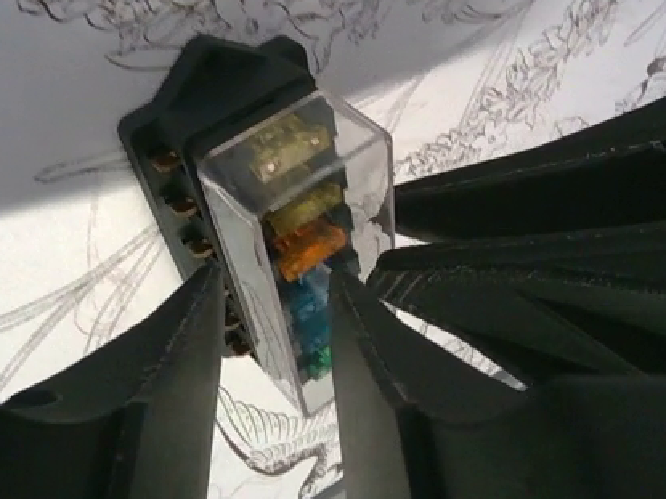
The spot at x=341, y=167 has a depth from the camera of 0.143 metres.
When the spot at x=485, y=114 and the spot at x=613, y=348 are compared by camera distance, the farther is the spot at x=485, y=114.
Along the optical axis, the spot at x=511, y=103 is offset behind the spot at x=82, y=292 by 0.087 metres.
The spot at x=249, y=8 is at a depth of 0.152 metres.
